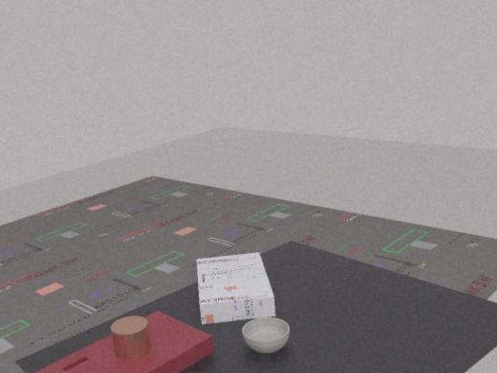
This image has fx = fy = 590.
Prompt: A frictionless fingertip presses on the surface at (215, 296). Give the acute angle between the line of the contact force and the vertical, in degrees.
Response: 0°

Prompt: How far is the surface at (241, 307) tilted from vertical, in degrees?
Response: 0°

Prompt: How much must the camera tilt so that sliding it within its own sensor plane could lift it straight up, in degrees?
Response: 16°

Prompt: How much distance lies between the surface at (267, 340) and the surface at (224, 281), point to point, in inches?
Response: 5.8 inches

